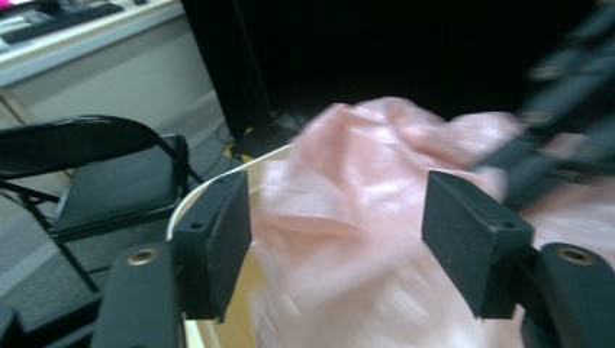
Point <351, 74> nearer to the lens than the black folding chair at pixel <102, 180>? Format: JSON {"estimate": false}
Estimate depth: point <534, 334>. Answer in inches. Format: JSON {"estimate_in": 2.6}
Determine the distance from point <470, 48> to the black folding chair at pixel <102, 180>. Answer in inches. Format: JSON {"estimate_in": 51.0}
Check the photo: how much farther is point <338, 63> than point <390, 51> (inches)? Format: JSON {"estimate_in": 7.5}
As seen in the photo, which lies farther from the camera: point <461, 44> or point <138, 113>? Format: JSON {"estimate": "point <138, 113>"}
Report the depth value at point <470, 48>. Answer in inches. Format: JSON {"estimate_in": 40.8}
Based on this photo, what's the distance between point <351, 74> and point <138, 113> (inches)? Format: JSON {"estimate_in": 41.0}
